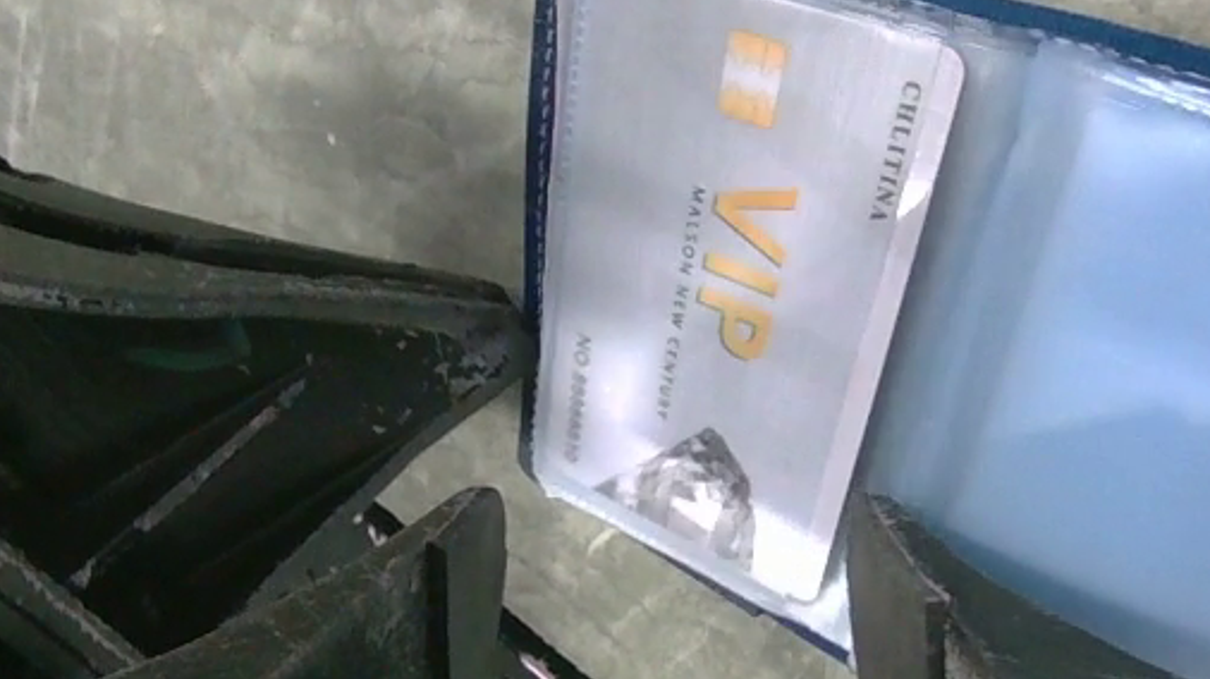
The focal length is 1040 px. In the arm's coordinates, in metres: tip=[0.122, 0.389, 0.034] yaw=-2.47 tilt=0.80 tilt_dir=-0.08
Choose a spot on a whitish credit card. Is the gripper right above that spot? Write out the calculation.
Whitish credit card: at (756, 108)
Going straight down, the gripper lands at: (737, 485)
Offset right in the image ≈ 0.004 m
Offset up in the image ≈ 0.057 m
Image right, in the arm's axes = (cos(yaw), sin(yaw)) = (cos(-2.47), sin(-2.47)) = (-0.783, -0.622)
Image up, in the arm's axes = (-sin(yaw), cos(yaw)) = (0.622, -0.783)
Move = offset right × image right + offset up × image up = 0.004 × (-0.783, -0.622) + 0.057 × (0.622, -0.783) = (0.032, -0.047) m
Goal = tip + move = (0.122, 0.389) + (0.032, -0.047) = (0.154, 0.342) m
Distance to move = √(0.032² + (-0.047)²) = 0.057 m
Lined up (within 0.02 m)? 0.057 ≥ 0.02, so no
